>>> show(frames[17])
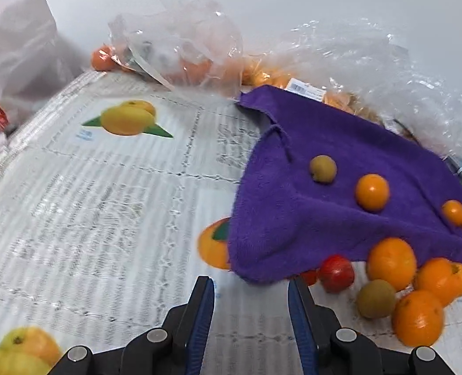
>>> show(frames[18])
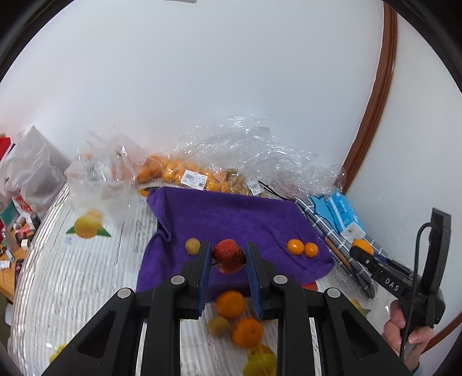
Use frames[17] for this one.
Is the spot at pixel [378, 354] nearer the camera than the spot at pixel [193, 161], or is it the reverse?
The spot at pixel [378, 354] is the nearer one.
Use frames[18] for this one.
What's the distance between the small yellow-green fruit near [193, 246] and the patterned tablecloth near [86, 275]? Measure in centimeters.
17.5 cm or so.
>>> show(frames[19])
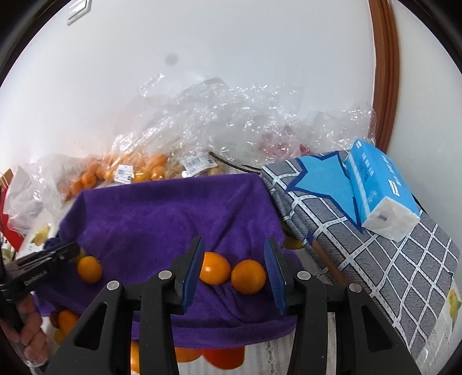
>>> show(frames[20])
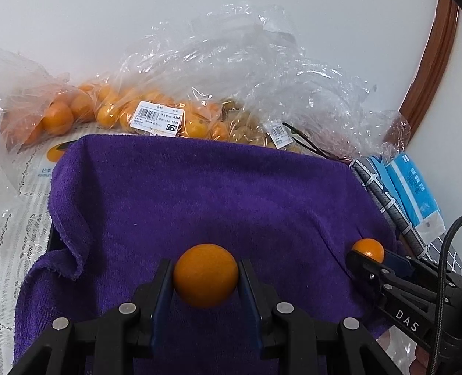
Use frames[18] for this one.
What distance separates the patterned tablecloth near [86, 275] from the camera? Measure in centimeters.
Maybe 17.6 cm.
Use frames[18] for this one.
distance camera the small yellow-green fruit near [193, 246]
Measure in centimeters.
Approximately 26.3 cm.
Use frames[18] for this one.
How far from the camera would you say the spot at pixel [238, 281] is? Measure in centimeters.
It's roughly 22.1 cm from the lens.
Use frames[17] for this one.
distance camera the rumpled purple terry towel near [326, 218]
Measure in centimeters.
Roughly 15.9 cm.
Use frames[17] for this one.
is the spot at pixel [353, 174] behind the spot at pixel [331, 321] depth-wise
Yes
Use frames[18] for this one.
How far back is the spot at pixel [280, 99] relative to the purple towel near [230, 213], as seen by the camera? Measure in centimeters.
Approximately 6.3 cm.
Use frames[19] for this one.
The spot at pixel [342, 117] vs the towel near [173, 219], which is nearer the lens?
The towel near [173, 219], it seems.
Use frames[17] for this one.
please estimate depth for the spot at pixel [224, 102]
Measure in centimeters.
About 33.0 cm from the camera.
